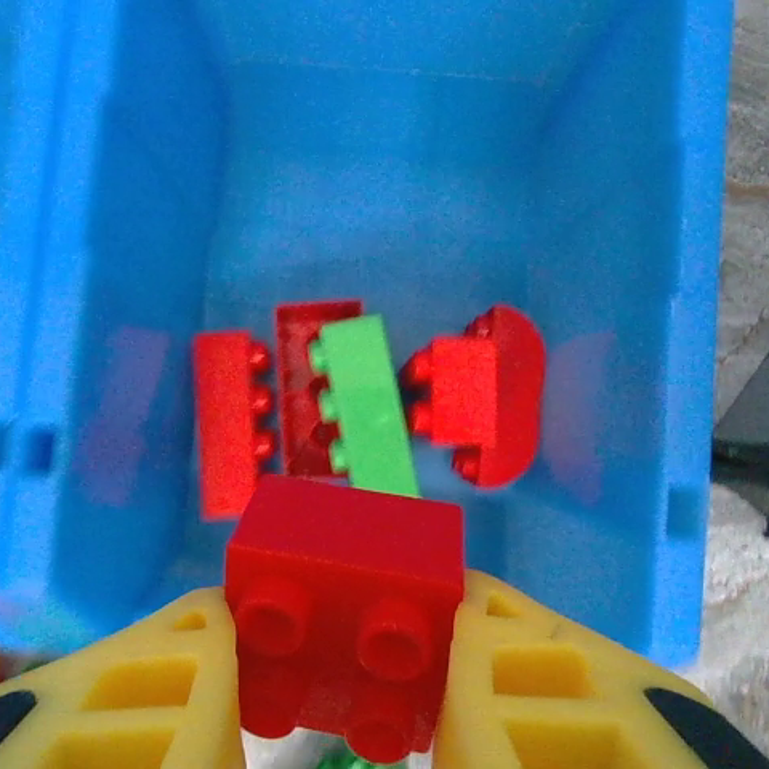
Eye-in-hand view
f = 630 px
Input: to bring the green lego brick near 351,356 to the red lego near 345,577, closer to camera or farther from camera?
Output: closer
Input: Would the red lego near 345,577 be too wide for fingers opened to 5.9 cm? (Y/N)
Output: N
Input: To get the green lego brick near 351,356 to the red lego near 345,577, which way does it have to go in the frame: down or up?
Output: down
